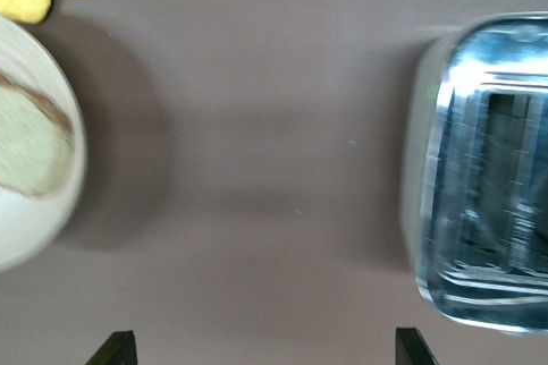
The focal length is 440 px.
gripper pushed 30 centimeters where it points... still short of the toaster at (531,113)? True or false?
False.
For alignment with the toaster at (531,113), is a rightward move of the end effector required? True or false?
True.
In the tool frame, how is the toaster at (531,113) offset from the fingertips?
18.6 centimeters to the right; 8.8 centimeters up; 16.7 centimeters forward.
